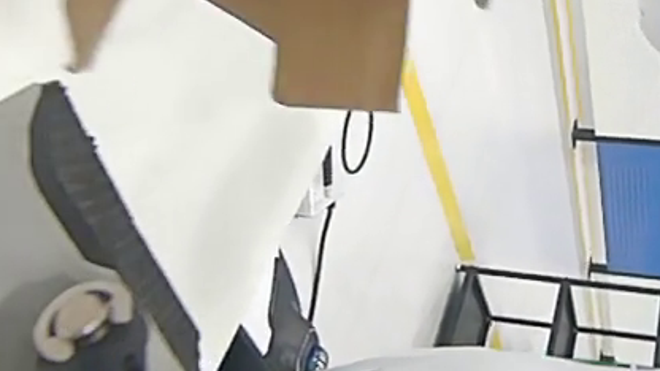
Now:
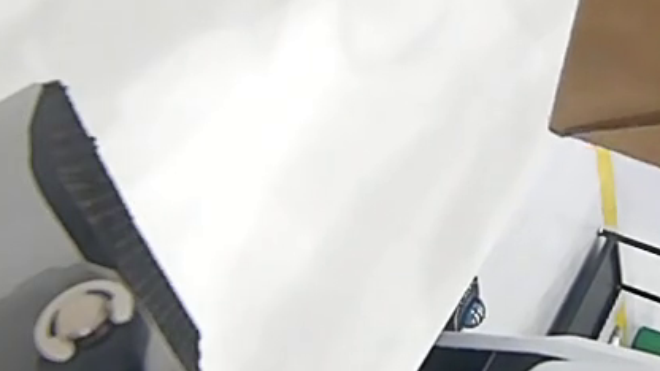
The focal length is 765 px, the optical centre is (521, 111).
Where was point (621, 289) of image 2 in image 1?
[491, 321]
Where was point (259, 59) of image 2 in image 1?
out of view
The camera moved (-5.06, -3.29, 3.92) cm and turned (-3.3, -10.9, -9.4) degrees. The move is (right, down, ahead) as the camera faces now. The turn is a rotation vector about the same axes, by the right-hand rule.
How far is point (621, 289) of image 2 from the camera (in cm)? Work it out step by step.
Match in image 1: (491, 321)
Lens distortion: small
Without the rotation = (491, 321) rotated by (3.3, 10.9, 9.4) degrees = (606, 280)
Parallax in x = 606 − 621 = -15 px
Pixels from centre = 606 − 521 = 85 px
Depth = (focal length × move right − pixels from centre × move ahead) / parallax = (765 × (-5.06) − 85 × 3.92) / (-15) = (-3870.9 − 333.2) / (-15) = -4204.1 / (-15) = 280.3 cm
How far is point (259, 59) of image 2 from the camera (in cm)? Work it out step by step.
Match in image 1: out of view, so can't triangulate
Depth by eye ≈ 22.6 cm
